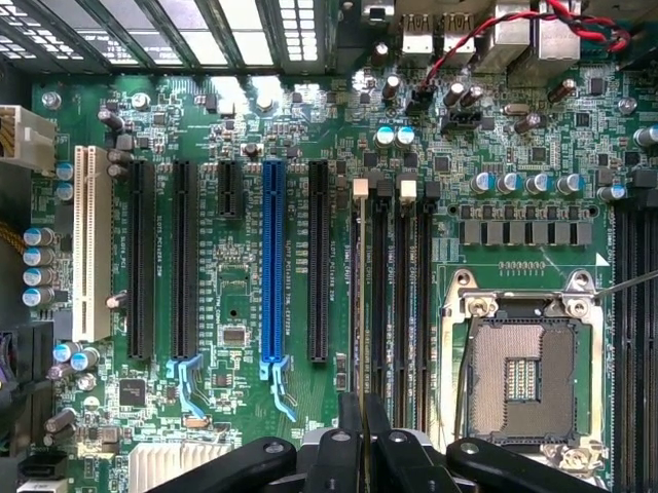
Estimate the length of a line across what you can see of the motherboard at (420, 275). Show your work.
Physical size ≈ 28.0 cm
Endpoints: (25, 281), (635, 273)
Size in the image = sqrt((635 - 25)^2 + (281 - 273)^2) = 610 px
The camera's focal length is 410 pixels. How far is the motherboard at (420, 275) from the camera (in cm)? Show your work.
Distance = focal length * physical size / size in the image = 410 * 28.0 / 610 = 18.8 cm
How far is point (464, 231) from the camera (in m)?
0.186
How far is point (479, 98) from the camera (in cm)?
19.0
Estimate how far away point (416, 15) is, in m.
0.173
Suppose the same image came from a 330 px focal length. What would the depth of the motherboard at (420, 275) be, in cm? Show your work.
Distance = focal length * physical size / size in the image = 330 * 28.0 / 610 = 15.1 cm
